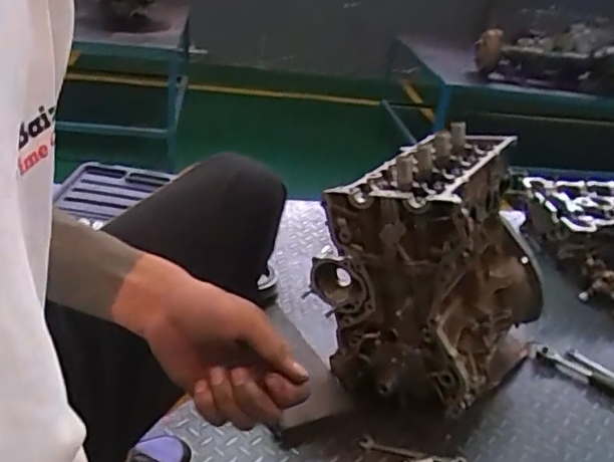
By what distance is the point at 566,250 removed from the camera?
142.7 cm

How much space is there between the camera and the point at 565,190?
162.9cm

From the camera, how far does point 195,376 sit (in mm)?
448

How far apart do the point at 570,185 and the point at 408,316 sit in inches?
35.46

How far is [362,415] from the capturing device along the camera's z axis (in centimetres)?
102.4

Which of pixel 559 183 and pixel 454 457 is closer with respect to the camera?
pixel 454 457

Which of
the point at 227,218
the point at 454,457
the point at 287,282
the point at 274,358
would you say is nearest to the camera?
the point at 274,358

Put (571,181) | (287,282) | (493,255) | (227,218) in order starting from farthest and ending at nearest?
(571,181) → (287,282) → (493,255) → (227,218)

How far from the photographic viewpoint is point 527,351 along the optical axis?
4.000 ft

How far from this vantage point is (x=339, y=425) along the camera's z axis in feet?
3.407

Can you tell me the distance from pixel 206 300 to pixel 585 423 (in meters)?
0.919

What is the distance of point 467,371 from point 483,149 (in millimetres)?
416

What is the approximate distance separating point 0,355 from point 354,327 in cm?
82.0

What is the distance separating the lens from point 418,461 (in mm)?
954

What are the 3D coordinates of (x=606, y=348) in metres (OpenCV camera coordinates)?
(0.637, 0.248, 1.293)

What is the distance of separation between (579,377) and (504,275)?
0.238 metres

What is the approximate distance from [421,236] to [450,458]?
0.365 metres

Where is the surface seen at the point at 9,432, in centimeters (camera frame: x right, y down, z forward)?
(-13.8, 9.3, 28.2)

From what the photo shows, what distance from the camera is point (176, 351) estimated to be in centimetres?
45.0

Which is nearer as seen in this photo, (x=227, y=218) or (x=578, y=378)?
(x=227, y=218)

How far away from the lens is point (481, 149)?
1.153 meters

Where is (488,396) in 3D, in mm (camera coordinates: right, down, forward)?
(333, 304, 1119)

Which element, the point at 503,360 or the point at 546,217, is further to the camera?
the point at 546,217
